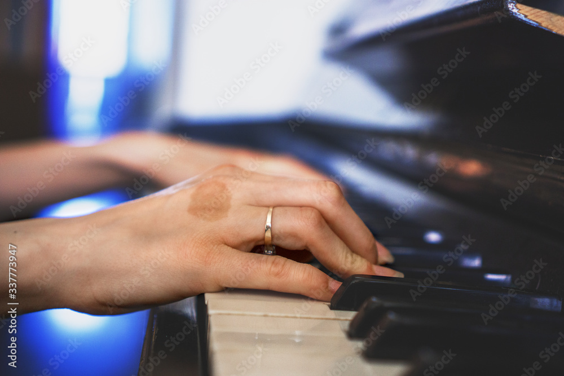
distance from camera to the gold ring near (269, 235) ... 23.0 centimeters.
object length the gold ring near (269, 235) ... 1.9 centimeters.
